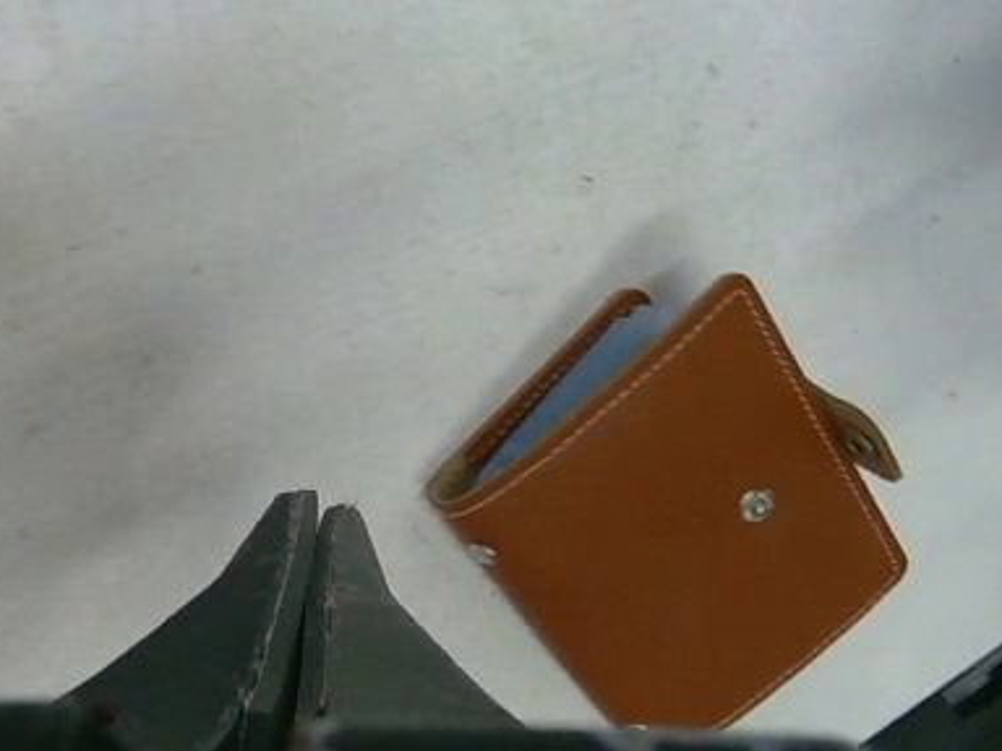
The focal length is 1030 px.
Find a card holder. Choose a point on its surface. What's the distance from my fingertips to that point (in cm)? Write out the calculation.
Where the fingertips would meet: at (317, 526), depth ≈ 14.9 cm
Card holder: at (666, 501), depth ≈ 22.6 cm
Ahead = object depth - fingertip depth = 22.6 - 14.9 = 7.7 cm
Right of the fingertips ≈ 7.4 cm
Down from the fingertips ≈ 0.4 cm
Distance = √(ahead² + right² + down²) = √(7.7² + 7.4² + 0.4²) = 10.7 cm
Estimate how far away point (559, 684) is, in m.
0.25
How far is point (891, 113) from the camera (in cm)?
26.1
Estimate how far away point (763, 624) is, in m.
0.25
